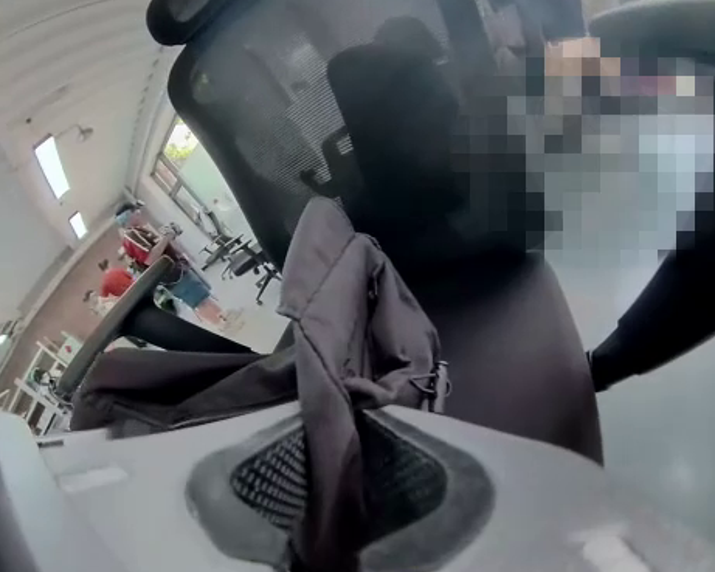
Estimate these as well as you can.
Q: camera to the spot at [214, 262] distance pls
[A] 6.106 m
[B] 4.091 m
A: [B]
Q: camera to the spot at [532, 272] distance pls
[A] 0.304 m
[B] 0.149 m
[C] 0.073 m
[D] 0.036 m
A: [A]
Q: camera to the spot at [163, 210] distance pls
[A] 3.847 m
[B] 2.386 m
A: [A]
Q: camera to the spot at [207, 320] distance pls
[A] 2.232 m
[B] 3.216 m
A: [A]
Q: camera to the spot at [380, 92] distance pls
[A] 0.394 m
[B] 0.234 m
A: [B]
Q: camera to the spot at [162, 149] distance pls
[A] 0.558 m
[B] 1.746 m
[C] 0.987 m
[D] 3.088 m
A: [D]
